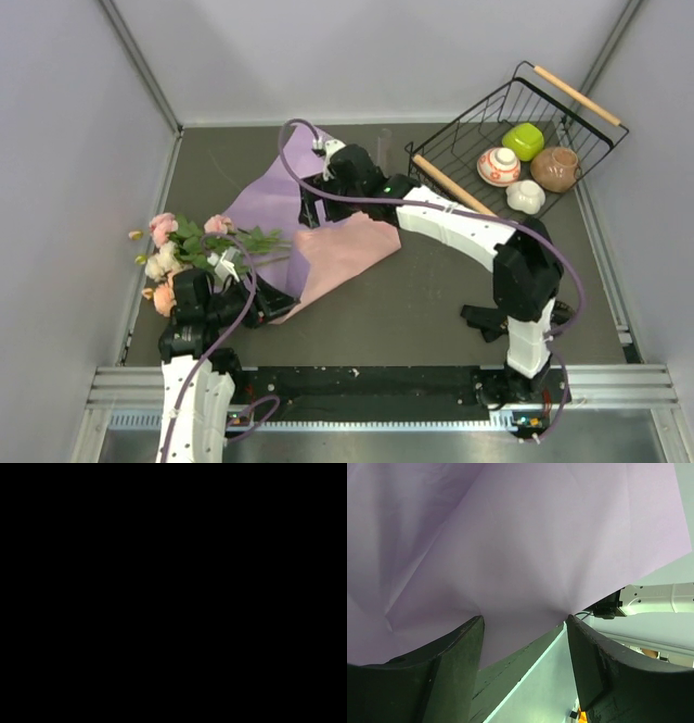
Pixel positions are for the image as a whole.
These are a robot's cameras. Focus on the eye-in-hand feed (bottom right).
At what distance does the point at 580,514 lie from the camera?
13.5 cm

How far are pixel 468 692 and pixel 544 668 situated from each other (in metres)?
0.421

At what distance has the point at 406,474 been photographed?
0.175 metres

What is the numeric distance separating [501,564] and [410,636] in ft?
0.337

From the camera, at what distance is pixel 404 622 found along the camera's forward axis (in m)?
0.173

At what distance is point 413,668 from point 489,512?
4.43 inches

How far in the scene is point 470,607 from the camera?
0.151m

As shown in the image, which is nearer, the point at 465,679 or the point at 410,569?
the point at 465,679

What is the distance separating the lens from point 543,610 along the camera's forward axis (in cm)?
14.8

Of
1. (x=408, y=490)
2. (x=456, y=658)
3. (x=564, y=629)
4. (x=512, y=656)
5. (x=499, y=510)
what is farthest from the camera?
(x=564, y=629)

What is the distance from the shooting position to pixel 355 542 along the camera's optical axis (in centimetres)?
15.1

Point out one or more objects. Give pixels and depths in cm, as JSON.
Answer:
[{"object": "paper", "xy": [526, 544], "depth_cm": 13.9}]

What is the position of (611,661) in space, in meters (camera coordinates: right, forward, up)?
(0.030, 0.073, -0.023)

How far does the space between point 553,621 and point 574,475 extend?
9.7 cm

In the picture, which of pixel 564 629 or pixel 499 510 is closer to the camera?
pixel 499 510

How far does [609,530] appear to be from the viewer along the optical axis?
5.41 inches

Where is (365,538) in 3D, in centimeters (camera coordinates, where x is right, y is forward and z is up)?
(-11.8, 15.6, 4.1)

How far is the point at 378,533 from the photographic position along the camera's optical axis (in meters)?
0.163
